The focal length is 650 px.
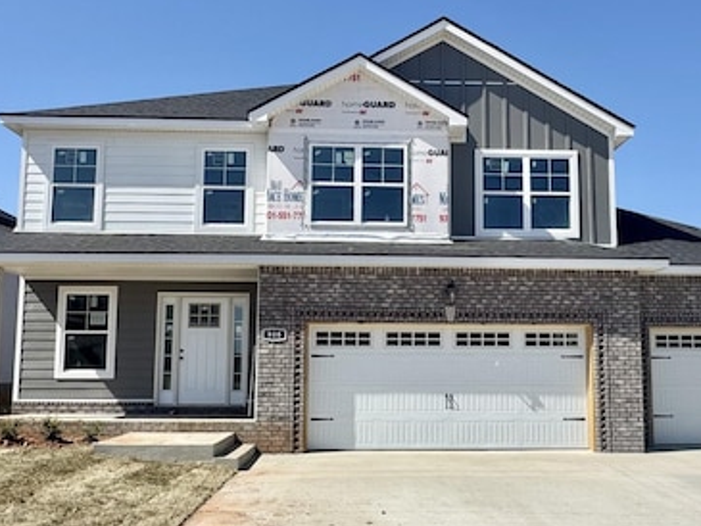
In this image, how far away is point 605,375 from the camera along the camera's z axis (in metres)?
11.0

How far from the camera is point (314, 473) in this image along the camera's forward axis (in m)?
9.15

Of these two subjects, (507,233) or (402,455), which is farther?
(507,233)

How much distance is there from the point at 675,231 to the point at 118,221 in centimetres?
1187

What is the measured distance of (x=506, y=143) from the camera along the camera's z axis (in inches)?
514

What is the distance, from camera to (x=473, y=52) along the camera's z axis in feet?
44.3

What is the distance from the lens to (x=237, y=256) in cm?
1097

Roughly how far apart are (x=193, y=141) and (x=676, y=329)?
10108 mm

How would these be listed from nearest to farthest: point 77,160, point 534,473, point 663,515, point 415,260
point 663,515 → point 534,473 → point 415,260 → point 77,160

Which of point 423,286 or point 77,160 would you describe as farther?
point 77,160

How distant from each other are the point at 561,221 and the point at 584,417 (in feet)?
12.9

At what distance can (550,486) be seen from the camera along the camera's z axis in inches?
326

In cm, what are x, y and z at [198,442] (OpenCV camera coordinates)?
(-225, 270, 970)

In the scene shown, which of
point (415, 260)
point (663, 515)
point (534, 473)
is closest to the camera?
point (663, 515)

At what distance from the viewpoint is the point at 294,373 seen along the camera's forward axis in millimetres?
10989

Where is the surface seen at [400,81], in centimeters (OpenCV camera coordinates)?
(99, -347, 1258)

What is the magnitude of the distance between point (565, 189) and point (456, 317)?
152 inches

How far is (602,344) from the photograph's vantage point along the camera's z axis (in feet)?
36.4

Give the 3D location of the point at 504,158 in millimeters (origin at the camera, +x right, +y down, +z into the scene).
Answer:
(3122, -2100, 12985)

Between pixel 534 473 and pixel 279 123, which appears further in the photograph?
pixel 279 123

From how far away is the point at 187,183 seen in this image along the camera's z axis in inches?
520

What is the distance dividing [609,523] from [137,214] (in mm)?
10226

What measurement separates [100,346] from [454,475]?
7.60m
